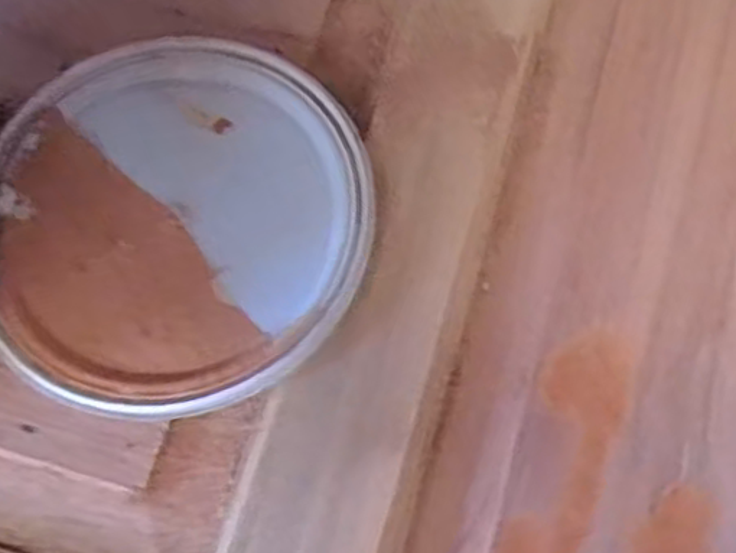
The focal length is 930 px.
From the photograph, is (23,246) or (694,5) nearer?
(23,246)

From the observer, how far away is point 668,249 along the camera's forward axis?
412 mm

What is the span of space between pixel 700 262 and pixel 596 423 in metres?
0.09

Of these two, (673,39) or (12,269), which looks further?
(673,39)

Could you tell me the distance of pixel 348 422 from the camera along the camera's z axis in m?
0.38

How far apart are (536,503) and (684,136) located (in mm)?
184

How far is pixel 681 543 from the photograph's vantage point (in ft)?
1.21

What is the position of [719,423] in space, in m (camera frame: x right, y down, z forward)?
(0.144, 0.060, 0.384)

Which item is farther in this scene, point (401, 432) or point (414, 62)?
point (414, 62)

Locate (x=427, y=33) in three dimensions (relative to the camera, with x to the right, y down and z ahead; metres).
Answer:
(0.029, -0.117, 0.449)

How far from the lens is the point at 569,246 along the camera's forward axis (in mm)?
414

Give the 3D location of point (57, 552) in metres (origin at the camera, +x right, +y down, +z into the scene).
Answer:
(-0.125, 0.111, 0.377)

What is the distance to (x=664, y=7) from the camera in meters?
0.46

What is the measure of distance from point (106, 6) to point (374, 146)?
0.522ft

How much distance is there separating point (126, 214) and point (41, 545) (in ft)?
0.47

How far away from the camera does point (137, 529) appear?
1.244ft

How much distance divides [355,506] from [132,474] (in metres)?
0.09

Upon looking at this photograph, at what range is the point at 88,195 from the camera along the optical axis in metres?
0.42

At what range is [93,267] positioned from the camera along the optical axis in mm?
408

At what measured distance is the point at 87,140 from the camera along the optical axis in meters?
0.43

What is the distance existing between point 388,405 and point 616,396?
96 mm
